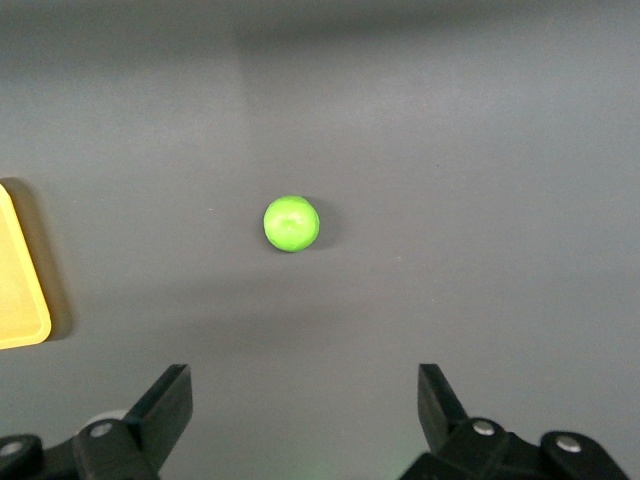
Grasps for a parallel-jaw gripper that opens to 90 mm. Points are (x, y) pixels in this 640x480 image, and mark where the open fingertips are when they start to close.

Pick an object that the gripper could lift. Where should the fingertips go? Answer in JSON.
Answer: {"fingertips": [[264, 206], [319, 239]]}

